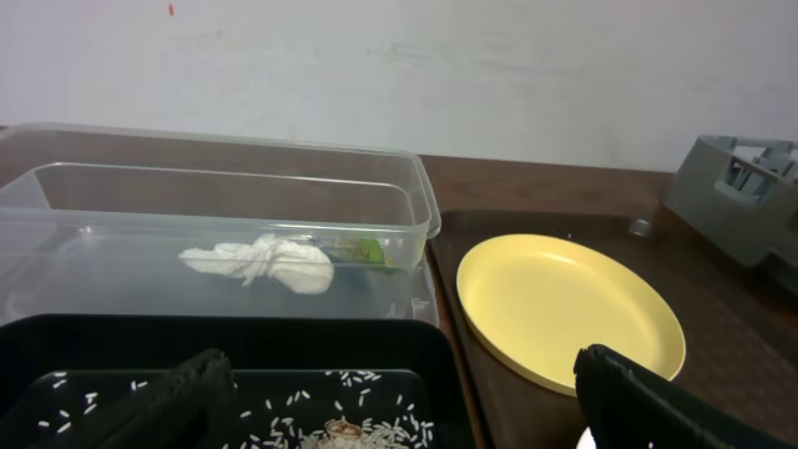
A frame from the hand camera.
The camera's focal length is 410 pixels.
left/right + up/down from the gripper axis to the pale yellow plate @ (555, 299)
right: 13.9 centimeters, then down: 14.9 centimeters
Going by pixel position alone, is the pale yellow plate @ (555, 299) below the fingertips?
no
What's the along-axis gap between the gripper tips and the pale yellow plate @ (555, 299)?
22.8 centimeters
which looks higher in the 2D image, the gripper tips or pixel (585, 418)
the gripper tips
